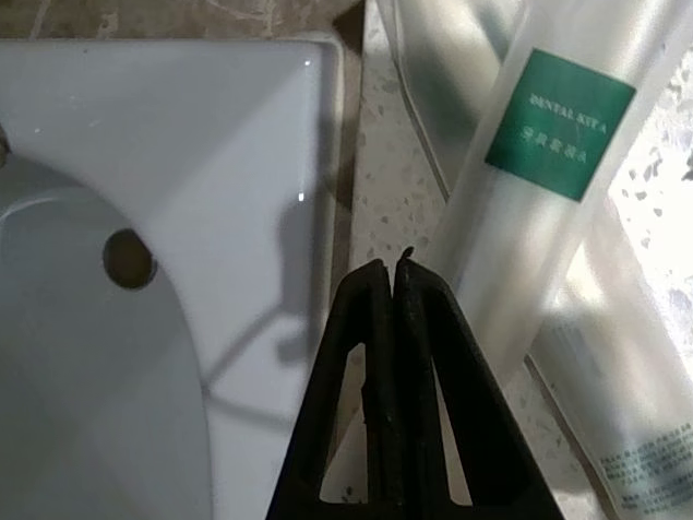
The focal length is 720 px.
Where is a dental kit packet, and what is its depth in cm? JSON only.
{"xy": [560, 125], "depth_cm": 17.0}
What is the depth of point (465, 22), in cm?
19.0
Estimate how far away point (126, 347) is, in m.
1.042
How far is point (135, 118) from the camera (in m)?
0.494
